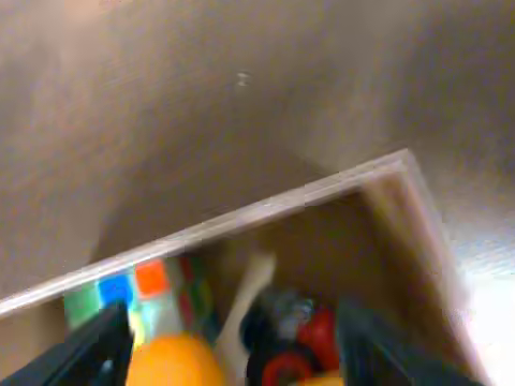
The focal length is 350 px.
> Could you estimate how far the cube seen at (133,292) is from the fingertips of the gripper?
approx. 0.089 meters
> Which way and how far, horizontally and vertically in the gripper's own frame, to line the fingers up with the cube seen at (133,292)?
left 0.050 meters / down 0.044 meters
